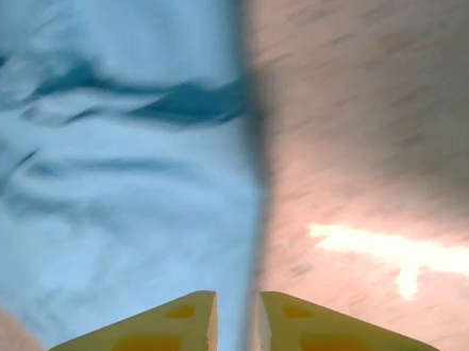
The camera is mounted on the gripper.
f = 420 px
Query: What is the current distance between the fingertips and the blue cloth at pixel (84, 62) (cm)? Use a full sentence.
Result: The distance separating the blue cloth at pixel (84, 62) from the fingertips is 11.7 cm.
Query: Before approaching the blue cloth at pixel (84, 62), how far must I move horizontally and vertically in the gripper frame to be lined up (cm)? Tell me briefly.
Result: Shift 6.0 cm to the left and 3.3 cm up.
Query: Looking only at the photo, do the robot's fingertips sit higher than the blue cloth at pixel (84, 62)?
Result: No.
